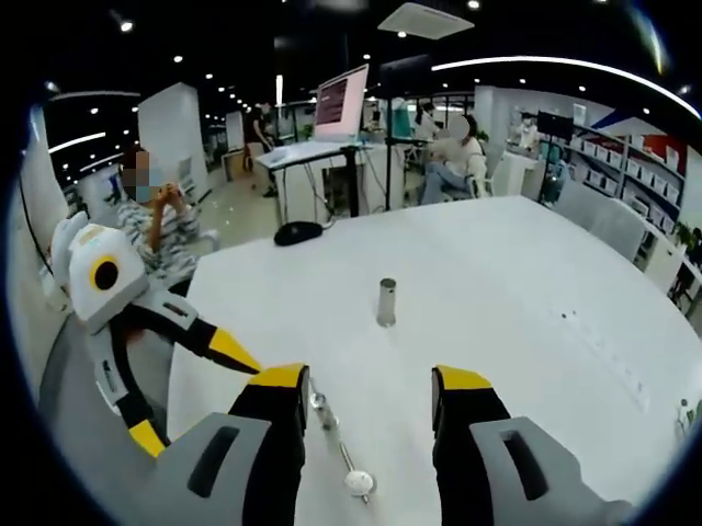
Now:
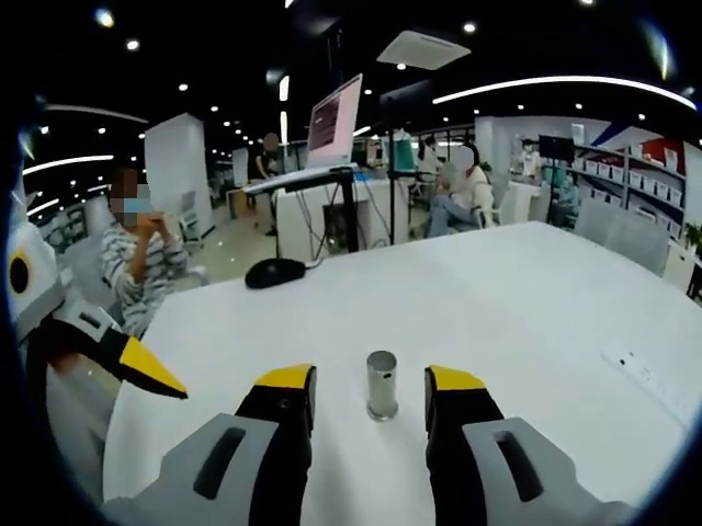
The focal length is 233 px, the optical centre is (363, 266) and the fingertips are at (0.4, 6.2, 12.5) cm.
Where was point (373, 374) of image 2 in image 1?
[383, 291]
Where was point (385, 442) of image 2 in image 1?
[388, 339]
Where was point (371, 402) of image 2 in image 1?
[379, 314]
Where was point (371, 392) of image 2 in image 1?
[380, 307]
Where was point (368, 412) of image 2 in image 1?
[377, 322]
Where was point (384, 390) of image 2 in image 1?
[389, 302]
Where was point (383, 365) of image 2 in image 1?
[390, 286]
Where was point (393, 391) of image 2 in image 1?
[393, 306]
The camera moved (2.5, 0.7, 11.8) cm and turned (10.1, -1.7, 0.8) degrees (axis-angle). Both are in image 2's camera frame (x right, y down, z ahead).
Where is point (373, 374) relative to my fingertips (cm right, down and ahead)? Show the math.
Match in image 1: (383, 291)
Lens distortion: too large to triangulate
Depth ≈ 13.4 cm
Right of the camera ≈ 0.6 cm
Down from the camera ≈ 6.7 cm
Offset = (right, down, depth) − fingertips = (0.6, 6.7, 13.4) − (0.4, 6.2, 12.5) = (0.2, 0.5, 0.9) cm
Would closing now pinch that exact spot? maybe
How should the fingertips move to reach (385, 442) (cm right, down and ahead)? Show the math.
Match in image 1: (388, 339)
Lens distortion: too large to triangulate
Depth ≈ 13.6 cm
Right of the camera ≈ 1.6 cm
Down from the camera ≈ 13.0 cm
Offset = (right, down, depth) − fingertips = (1.6, 13.0, 13.6) − (0.4, 6.2, 12.5) = (1.2, 6.8, 1.1) cm
Would closing now pinch that exact spot? no
